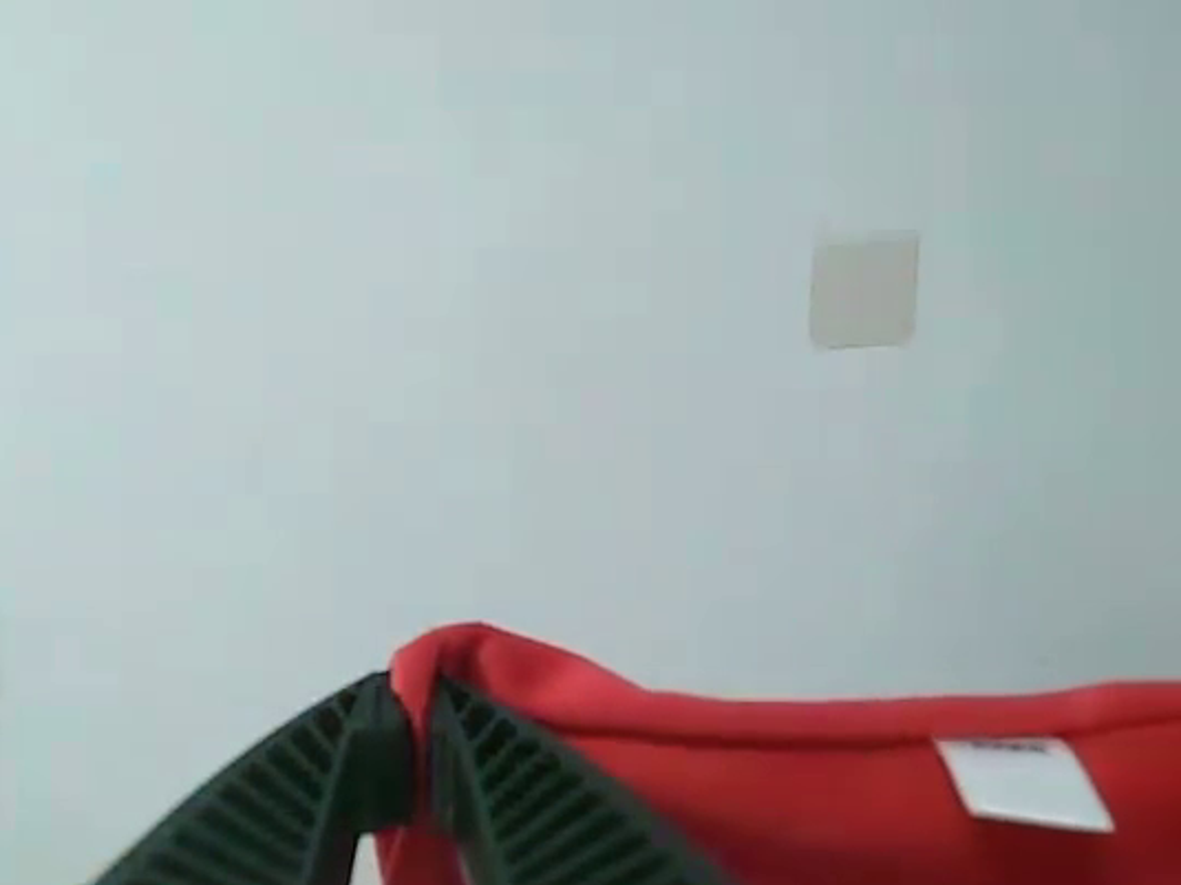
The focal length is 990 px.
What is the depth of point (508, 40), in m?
0.533
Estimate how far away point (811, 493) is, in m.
0.583
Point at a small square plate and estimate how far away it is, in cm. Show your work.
Location: (868, 292)
Edges: (864, 237), (864, 347)
Size in the image = 347 - 237 = 110 px
Real size: about 6.0 cm
Depth = focal length * real size / size in the image = 990 * 6.0 / 110 = 54.0 cm
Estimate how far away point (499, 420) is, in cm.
58.2
